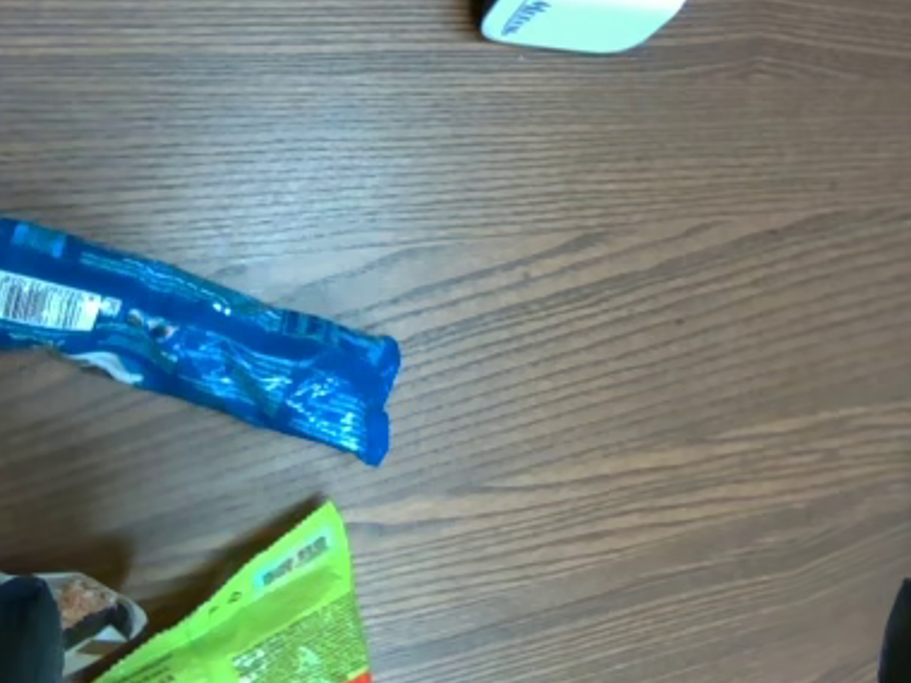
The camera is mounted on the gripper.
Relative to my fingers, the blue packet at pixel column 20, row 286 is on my left.
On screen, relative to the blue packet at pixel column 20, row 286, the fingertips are lower.
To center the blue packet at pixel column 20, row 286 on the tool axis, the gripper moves 16.2 centimeters to the left and 3.4 centimeters down.
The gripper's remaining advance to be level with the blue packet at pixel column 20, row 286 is 19.5 centimeters.
